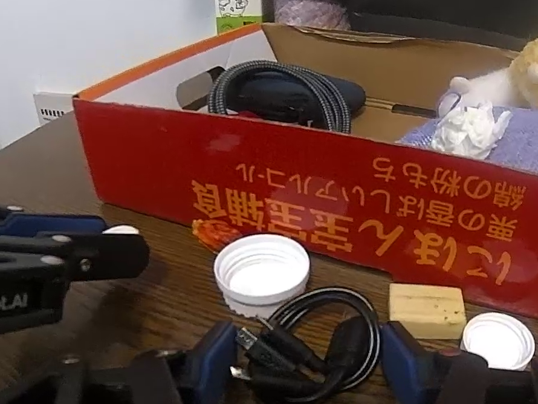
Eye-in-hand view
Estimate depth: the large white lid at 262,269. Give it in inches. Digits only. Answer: 7.7
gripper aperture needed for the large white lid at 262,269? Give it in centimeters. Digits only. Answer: 4.2
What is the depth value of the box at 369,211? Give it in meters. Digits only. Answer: 0.186
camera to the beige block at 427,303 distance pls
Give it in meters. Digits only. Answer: 0.178
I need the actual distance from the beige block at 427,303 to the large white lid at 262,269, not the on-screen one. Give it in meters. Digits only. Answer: 0.072
